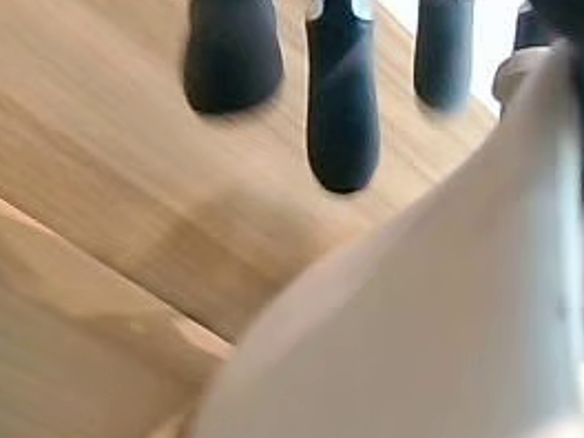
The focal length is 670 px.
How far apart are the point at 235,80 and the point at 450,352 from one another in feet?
0.252

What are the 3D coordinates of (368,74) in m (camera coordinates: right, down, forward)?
(0.017, -0.033, 0.146)

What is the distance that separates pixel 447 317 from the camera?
7.9cm

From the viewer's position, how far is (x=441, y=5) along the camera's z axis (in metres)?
0.138

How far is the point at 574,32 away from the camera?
0.057 m

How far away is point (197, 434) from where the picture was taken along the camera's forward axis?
109 mm

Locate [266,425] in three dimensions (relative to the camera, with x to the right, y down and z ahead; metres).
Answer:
(-0.003, 0.029, 0.103)

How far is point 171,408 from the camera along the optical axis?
109 millimetres

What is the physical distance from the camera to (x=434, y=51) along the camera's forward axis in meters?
0.149

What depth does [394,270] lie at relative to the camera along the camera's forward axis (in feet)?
0.299

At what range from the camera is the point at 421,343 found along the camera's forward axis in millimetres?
82

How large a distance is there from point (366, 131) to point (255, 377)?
0.065 meters

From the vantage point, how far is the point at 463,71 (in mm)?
150

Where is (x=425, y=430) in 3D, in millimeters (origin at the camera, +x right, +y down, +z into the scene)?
(15, 23, 77)

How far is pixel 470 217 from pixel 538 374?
1.9 cm
